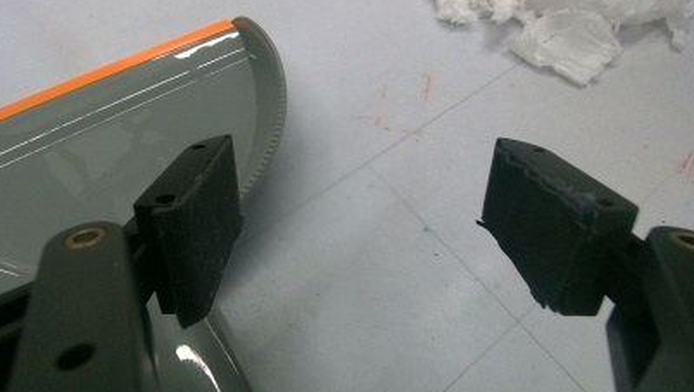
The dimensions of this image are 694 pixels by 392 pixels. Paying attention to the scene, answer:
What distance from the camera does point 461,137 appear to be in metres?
0.188

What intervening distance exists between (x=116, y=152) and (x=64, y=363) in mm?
157

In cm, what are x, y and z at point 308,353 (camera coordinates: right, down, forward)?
(-1.4, 5.9, 13.9)

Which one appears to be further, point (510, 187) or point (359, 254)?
point (359, 254)

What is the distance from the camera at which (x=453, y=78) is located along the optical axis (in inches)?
8.18

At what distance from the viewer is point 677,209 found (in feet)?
0.549

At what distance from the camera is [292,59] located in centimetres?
21.6

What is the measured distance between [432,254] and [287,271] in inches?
2.40

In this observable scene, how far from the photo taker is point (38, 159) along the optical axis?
18.0cm

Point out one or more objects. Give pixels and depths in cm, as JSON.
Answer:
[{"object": "grey pan", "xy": [102, 145], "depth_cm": 18.5}]

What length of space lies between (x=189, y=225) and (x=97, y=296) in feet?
0.069

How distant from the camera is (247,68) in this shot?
209 millimetres

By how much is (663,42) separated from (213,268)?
0.272 meters

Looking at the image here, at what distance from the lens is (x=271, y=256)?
0.158 metres

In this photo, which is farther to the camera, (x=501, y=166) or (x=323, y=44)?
(x=323, y=44)

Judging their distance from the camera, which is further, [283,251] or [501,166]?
[283,251]

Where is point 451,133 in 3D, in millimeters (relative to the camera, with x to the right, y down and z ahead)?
(52, -31, 189)

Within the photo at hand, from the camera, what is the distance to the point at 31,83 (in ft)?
0.678
